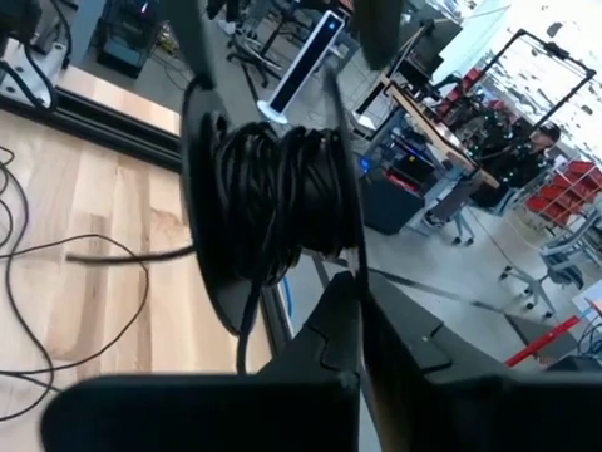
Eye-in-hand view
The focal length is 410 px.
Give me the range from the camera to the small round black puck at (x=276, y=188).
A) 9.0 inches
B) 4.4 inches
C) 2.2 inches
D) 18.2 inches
B)
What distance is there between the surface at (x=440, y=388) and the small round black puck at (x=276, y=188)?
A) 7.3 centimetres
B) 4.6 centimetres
A)
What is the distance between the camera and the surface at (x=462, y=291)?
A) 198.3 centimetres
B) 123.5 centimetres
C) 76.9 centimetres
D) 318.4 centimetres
D)
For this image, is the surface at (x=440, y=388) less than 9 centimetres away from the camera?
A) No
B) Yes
B)
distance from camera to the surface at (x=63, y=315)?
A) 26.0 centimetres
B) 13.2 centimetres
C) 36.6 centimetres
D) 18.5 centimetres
C)
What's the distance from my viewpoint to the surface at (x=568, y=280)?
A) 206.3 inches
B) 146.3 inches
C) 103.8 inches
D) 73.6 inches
B)
